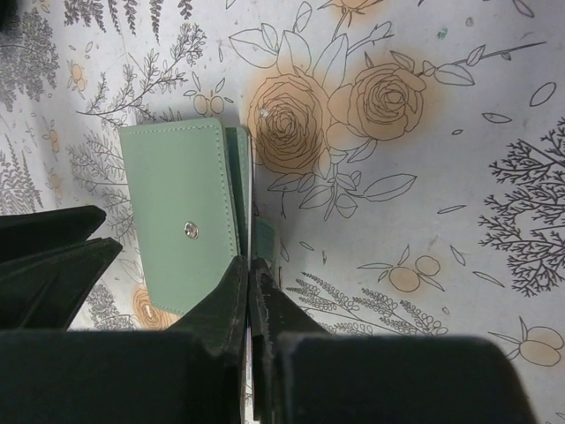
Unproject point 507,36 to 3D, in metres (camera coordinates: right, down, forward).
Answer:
(0.064, -0.050, 0.114)

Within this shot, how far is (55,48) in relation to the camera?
0.232 metres

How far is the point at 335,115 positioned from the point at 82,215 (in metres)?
0.173

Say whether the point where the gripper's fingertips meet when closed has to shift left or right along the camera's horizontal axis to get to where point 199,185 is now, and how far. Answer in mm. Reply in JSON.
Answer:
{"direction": "left", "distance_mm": 25}

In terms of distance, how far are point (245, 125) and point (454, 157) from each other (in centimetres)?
8.6

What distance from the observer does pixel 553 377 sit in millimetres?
133

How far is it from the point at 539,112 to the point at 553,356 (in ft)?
0.259

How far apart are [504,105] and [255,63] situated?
9.2 centimetres

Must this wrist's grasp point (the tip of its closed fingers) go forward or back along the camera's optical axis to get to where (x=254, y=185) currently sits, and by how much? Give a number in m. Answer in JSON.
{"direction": "forward", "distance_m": 0.025}

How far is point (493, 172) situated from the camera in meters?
0.125

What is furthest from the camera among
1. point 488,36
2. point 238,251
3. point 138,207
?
point 138,207

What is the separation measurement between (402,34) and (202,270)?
0.131 m

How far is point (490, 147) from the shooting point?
123mm

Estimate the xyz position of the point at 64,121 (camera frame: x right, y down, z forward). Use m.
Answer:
(-0.149, -0.062, 0.249)

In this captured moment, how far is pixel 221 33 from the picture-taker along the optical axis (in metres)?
0.164

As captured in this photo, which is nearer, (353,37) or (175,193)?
(353,37)

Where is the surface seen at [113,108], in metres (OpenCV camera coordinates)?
(-0.100, -0.061, 0.217)

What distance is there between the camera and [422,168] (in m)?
0.136

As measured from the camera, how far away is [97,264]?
21.1 cm

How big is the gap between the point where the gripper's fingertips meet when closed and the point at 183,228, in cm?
5.3

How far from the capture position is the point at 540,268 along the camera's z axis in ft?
0.413

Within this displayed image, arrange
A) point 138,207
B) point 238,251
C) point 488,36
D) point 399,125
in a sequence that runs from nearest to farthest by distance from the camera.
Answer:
point 488,36
point 399,125
point 238,251
point 138,207

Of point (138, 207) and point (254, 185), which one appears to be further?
point (138, 207)

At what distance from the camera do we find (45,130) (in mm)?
267

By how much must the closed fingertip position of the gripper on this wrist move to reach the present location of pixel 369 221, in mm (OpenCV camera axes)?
(46, -16, 4)

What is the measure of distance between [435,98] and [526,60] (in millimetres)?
25
